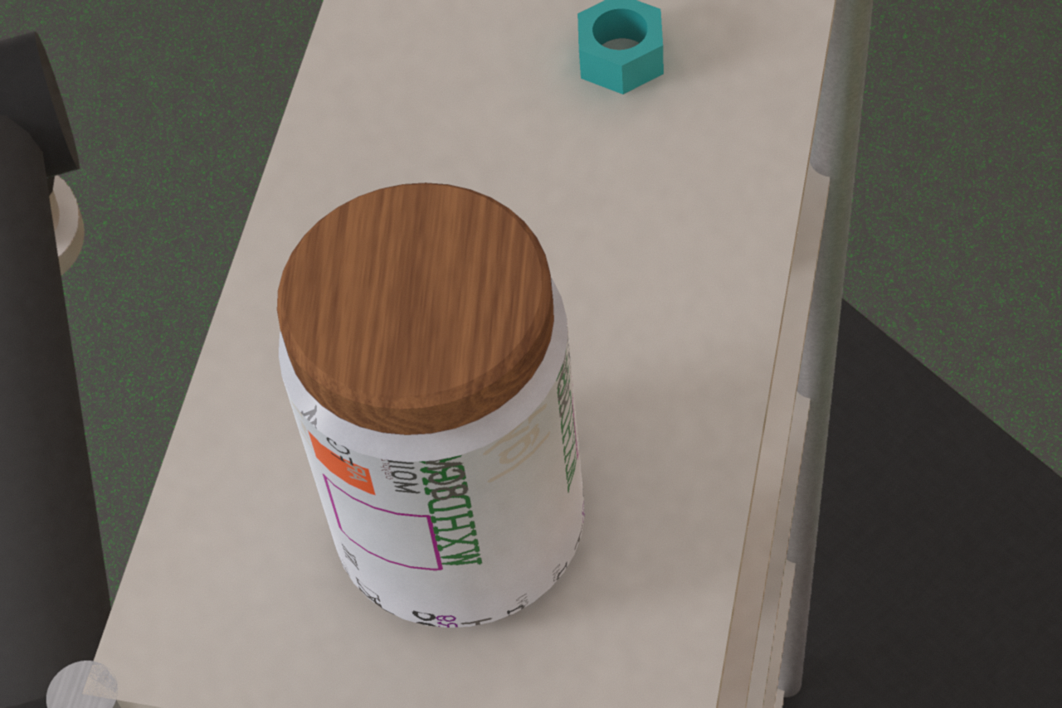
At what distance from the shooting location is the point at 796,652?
3.889 ft

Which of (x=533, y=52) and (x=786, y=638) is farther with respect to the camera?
(x=786, y=638)

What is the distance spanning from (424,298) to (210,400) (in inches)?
5.55

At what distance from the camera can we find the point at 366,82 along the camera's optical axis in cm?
63.5

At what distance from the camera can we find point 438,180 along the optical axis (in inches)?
24.08

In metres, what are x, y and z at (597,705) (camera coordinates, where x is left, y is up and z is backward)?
(-0.017, -0.089, -0.515)

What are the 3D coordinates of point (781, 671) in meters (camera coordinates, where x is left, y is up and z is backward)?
(-0.149, -0.189, -1.208)

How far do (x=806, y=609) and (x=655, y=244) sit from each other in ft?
1.932

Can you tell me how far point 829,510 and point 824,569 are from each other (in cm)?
4.3

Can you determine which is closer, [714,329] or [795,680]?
[714,329]

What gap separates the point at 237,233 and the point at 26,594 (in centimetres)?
171.0

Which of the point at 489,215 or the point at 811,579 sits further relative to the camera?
the point at 811,579

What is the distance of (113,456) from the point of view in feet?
7.666

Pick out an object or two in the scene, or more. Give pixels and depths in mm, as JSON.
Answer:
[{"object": "nut", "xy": [621, 63], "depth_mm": 614}]

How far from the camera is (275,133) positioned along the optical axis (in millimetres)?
2585

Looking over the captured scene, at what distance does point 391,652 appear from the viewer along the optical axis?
52.7 cm

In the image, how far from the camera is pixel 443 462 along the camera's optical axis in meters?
0.454

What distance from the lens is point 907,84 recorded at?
2559 mm
